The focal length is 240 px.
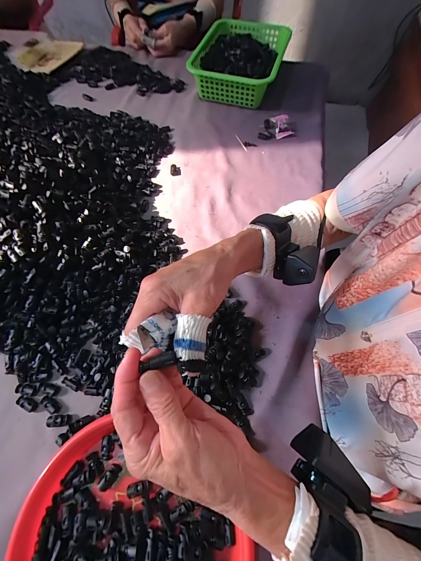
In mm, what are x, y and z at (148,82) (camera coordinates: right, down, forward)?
(-171, -551, 669)

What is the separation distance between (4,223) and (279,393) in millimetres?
476

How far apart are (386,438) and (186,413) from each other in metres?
0.221

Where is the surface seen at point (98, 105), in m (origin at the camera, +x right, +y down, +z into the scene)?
(-0.299, -0.467, 0.643)

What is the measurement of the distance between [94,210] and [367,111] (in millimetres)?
1689

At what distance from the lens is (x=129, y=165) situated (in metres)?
0.518

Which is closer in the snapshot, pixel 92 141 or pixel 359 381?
pixel 359 381

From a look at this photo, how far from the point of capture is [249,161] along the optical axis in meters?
0.557

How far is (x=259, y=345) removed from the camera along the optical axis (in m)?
0.379

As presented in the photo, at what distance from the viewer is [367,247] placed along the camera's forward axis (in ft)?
0.970

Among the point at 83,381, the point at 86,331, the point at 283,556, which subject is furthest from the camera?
the point at 86,331

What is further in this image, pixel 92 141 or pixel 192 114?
pixel 192 114

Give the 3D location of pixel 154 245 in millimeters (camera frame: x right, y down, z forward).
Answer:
(-103, -65, 443)

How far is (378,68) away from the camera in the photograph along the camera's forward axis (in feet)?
4.534

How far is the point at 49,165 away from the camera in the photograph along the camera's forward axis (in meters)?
0.418

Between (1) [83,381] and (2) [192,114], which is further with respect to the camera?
(2) [192,114]

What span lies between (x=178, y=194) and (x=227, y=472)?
0.481 metres

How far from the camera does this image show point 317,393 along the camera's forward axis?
0.343m

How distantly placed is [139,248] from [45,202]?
15.7cm

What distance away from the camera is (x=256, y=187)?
522 millimetres

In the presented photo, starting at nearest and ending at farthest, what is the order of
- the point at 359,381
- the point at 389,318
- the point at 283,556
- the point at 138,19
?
1. the point at 283,556
2. the point at 389,318
3. the point at 359,381
4. the point at 138,19

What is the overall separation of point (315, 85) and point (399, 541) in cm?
93.9

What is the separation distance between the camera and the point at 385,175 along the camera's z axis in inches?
9.35
